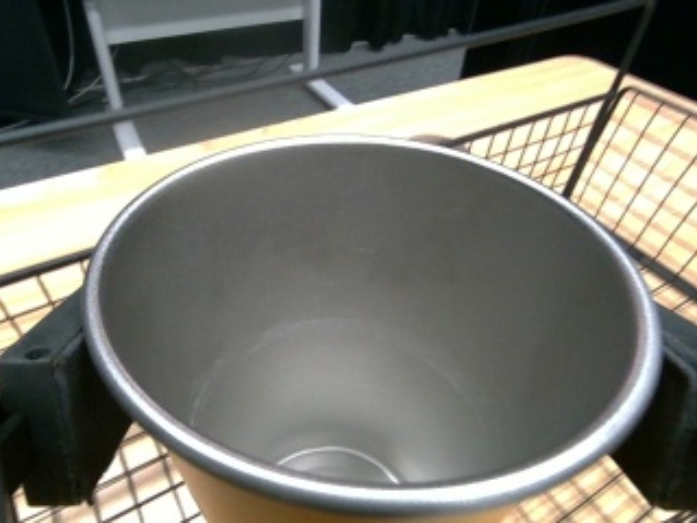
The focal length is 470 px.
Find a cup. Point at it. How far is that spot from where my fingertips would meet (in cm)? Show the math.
Where the fingertips would meet: pixel (338, 293), depth ~ 11.4 cm
Cup: pixel (371, 327), depth ~ 12.1 cm
Ahead = object depth - fingertip depth = 12.1 - 11.4 = 0.7 cm
Right of the fingertips ~ 0.9 cm
Down from the fingertips ~ 0.9 cm
Distance = sqrt(ahead**2 + right**2 + down**2) = sqrt(0.7**2 + 0.9**2 + 0.9**2) = 1.5 cm
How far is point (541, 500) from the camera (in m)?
0.170
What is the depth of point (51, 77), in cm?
127.1
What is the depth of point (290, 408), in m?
0.135
